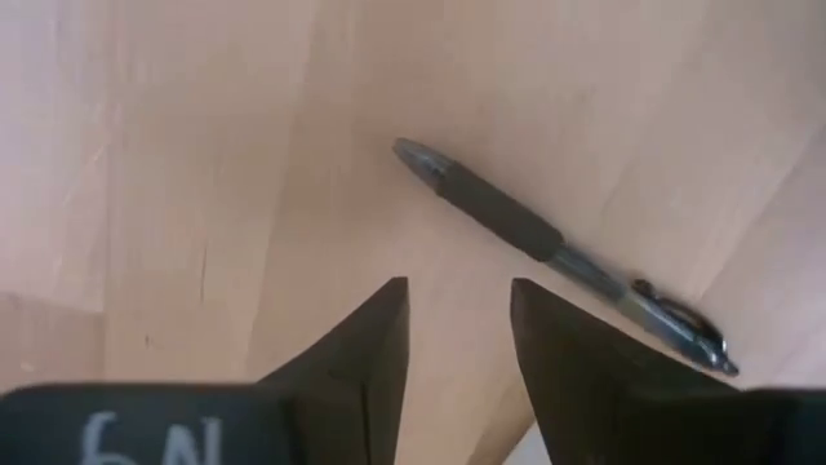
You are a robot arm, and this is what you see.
Specify the displacement of the fingertips to the pen at (666, 318), resolved along the gripper's left-right, up-down and forward-back axes.
Options: left 7.3 cm, down 1.8 cm and forward 2.2 cm | right 7.3 cm, down 1.8 cm and forward 2.2 cm
right 7.3 cm, down 1.8 cm and forward 2.2 cm
